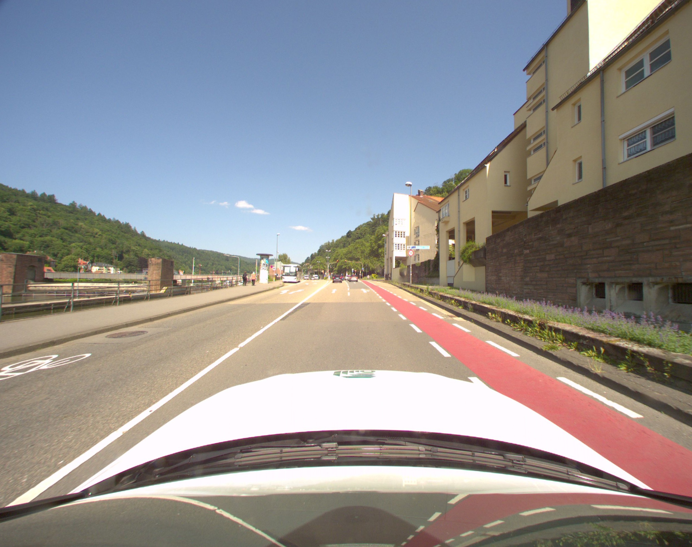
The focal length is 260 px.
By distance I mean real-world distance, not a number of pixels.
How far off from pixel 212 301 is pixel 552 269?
15909mm

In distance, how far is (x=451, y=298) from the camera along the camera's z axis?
11564 mm

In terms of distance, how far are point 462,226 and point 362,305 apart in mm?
15716

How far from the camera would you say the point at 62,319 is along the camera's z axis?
7.92 m

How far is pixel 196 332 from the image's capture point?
23.5 feet

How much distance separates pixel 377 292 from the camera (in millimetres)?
21075

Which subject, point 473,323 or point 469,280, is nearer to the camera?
point 473,323

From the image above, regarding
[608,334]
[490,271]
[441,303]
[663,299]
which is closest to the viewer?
[608,334]

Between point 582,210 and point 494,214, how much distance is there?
45.5ft

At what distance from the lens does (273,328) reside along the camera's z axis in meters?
7.33

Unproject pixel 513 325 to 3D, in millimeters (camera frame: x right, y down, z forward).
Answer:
(3882, 1271, 6173)

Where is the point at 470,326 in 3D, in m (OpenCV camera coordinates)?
(3.35, 1.49, 7.23)

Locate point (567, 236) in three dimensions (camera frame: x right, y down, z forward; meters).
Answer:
(7.89, -1.28, 9.44)

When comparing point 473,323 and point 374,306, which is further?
point 374,306

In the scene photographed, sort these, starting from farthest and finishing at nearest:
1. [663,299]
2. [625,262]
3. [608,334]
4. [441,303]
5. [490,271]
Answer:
[490,271] → [441,303] → [625,262] → [663,299] → [608,334]

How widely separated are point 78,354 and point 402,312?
9.05 m

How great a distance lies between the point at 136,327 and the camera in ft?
26.1

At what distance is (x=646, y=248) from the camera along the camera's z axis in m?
6.78

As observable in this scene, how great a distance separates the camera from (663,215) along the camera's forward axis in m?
6.36

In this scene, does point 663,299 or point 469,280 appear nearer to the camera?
point 663,299

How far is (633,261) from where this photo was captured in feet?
23.2

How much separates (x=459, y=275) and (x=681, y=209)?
16302 mm

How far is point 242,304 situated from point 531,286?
46.7 ft
